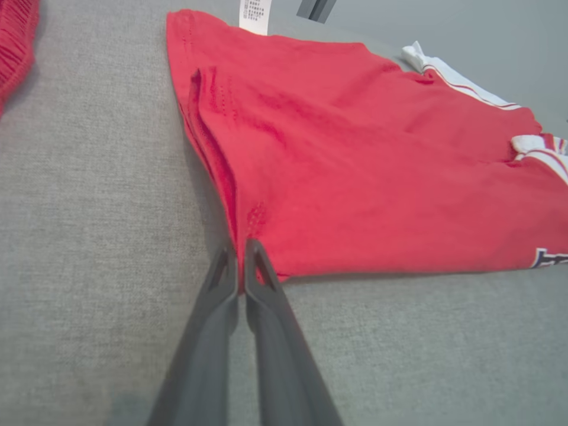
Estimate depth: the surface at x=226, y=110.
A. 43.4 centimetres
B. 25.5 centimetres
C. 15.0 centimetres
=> C. 15.0 centimetres
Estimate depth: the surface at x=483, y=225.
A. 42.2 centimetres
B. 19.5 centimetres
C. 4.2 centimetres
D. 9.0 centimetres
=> B. 19.5 centimetres
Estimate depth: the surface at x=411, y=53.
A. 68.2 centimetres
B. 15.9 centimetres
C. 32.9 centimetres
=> C. 32.9 centimetres
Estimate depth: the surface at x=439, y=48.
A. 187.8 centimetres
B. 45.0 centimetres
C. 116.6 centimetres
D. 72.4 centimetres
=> D. 72.4 centimetres
